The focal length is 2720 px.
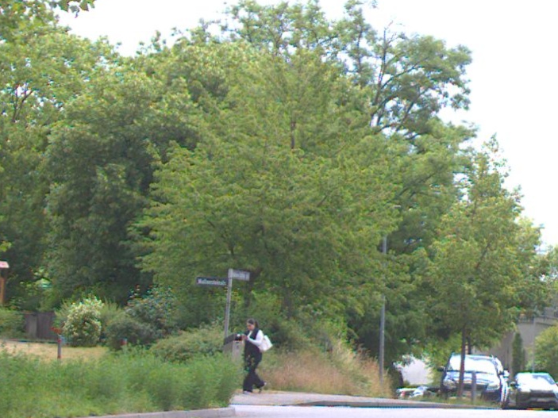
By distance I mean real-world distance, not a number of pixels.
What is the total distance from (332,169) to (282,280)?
3.21 meters

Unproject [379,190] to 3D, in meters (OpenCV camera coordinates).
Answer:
(2.79, -0.51, 75.96)

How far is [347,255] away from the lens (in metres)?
66.9

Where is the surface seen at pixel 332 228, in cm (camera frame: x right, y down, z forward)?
(129, 48, 6621)

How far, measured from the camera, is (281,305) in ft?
227

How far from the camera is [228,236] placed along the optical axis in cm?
6476

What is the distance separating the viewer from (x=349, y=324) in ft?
255

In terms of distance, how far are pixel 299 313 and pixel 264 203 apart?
13.5 feet

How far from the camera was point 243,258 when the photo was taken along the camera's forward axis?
65093 millimetres

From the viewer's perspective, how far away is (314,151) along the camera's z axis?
66.5 m

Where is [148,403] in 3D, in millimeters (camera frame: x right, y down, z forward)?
(-1497, 2209, 31102)

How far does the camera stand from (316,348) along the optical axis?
68.5 m

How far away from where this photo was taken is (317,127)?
244ft

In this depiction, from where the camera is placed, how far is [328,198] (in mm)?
66864
